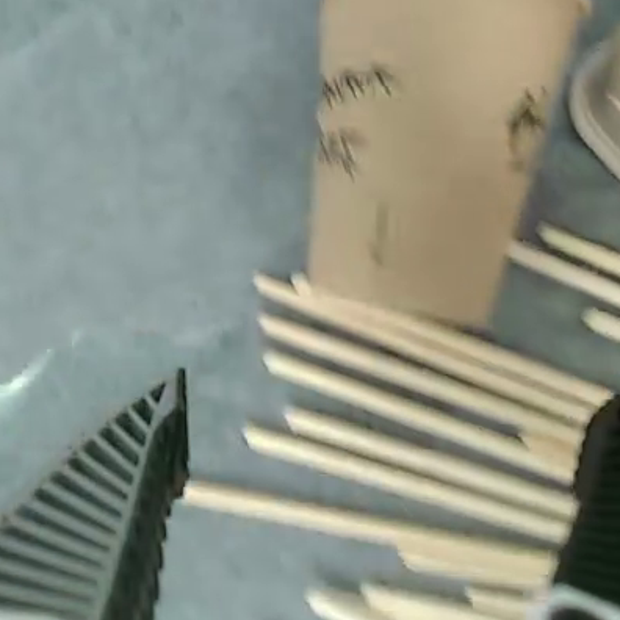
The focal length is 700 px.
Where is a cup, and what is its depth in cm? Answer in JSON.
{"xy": [436, 118], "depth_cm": 17.5}
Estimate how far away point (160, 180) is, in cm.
25.9
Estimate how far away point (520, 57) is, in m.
0.173
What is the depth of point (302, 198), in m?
0.247
